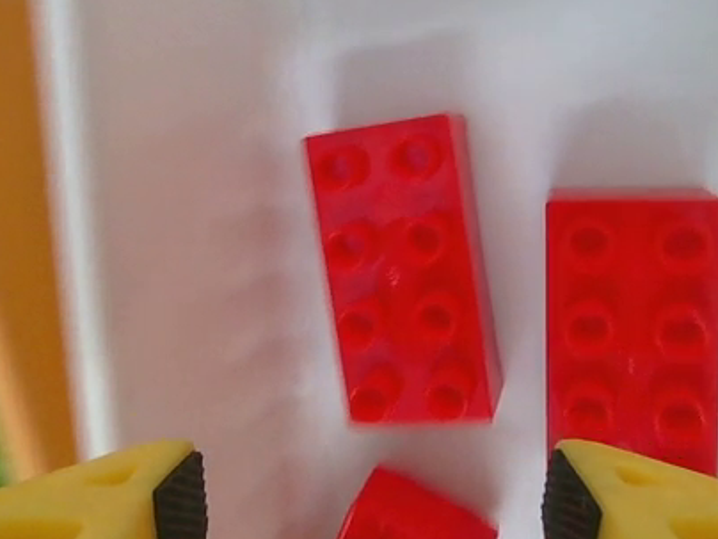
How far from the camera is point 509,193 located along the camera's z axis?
15.1cm

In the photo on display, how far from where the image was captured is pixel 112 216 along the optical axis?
4.52 inches

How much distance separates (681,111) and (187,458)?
114 millimetres

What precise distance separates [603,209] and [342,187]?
5.1 cm

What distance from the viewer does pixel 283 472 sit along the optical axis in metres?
0.168

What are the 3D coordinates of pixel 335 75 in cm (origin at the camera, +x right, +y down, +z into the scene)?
(-0.5, -4.4, 15.5)

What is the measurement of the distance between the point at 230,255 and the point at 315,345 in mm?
35

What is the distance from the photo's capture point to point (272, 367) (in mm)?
163

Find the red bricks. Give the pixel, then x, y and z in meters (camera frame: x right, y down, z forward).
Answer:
(400, 267), at (0.008, -0.001, 0.141)

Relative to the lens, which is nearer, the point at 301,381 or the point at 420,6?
the point at 420,6

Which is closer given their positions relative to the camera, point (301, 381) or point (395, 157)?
point (395, 157)

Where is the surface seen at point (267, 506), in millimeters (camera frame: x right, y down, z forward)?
(-21, 53, 162)

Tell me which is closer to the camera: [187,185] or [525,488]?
[187,185]

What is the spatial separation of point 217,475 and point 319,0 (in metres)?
0.104

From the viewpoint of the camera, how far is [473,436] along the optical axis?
0.542ft

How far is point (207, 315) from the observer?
0.140 m

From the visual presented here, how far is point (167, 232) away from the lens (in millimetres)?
127

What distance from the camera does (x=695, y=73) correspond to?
134 millimetres
